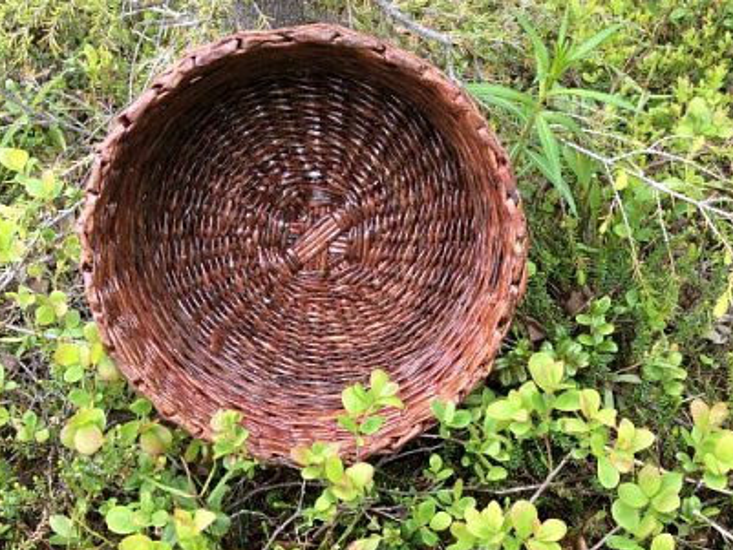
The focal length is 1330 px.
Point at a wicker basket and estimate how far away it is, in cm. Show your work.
Position in the image: (300, 238)
Edges: (84, 245), (523, 227)
Apparent size = sqrt((523 - 84)^2 + (245 - 227)^2) = 439 px
Real size: about 29.8 cm
Depth = focal length * real size / apparent size = 1330 * 29.8 / 439 = 90.3 cm
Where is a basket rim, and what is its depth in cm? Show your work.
Position in the image: (392, 61)
Edges: (99, 145), (523, 276)
Apparent size = sqrt((523 - 99)^2 + (276 - 145)^2) = 444 px
Real size: about 25.8 cm
Depth = focal length * real size / apparent size = 1330 * 25.8 / 444 = 77.3 cm
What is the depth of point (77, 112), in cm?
105.1
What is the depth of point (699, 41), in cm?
105.3
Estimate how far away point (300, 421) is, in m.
0.844
